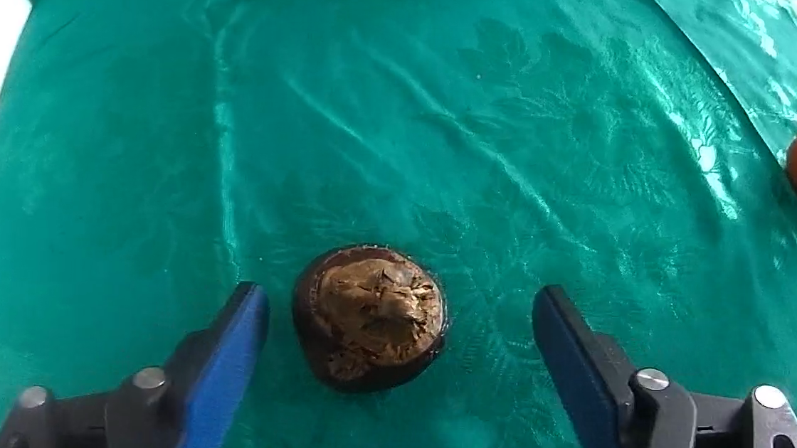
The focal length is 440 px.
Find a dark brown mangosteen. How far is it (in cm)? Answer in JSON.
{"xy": [370, 326], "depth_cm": 10.3}
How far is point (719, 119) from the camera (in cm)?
16.6
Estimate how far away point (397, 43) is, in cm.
19.0
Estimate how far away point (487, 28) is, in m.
0.195
